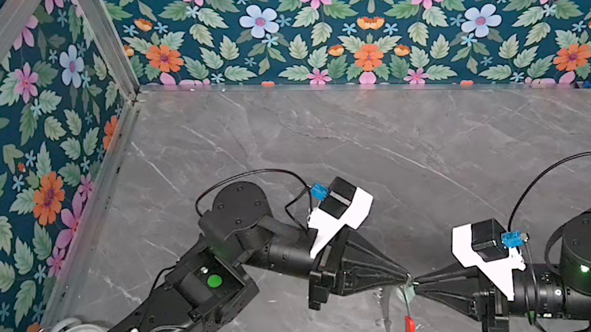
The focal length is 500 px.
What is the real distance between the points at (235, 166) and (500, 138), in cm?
60.1
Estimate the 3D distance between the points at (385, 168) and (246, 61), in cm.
43.2
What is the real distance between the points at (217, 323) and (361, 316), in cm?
40.1
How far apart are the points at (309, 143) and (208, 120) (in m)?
0.256
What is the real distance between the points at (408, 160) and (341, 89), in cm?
27.4
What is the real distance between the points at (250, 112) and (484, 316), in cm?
79.5
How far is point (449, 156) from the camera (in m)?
1.101
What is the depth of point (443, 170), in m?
1.076
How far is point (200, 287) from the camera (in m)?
0.535
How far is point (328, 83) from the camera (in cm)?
126.3
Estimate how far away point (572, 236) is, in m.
0.467
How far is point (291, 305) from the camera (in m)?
0.895
